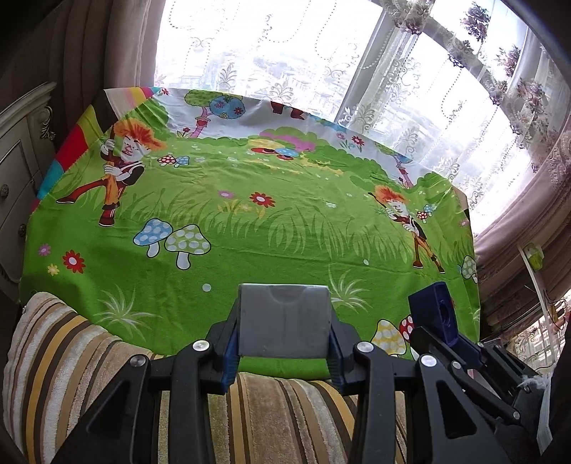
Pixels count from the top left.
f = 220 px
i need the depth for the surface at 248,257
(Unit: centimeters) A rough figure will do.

27 centimeters

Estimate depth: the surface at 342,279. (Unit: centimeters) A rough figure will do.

29 centimeters

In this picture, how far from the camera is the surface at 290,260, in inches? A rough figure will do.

11 inches

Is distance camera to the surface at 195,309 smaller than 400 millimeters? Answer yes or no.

Yes

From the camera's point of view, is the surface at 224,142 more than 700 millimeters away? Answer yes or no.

No

